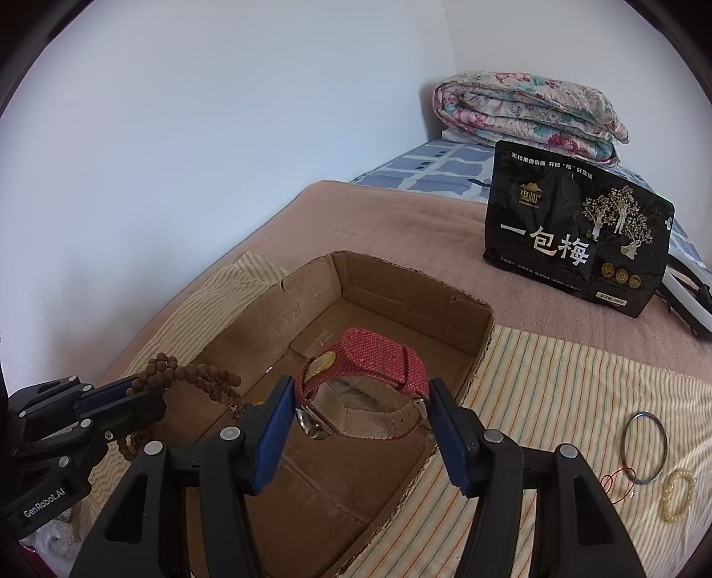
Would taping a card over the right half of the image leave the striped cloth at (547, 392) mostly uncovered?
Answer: No
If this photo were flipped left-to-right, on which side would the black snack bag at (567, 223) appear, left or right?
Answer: Left
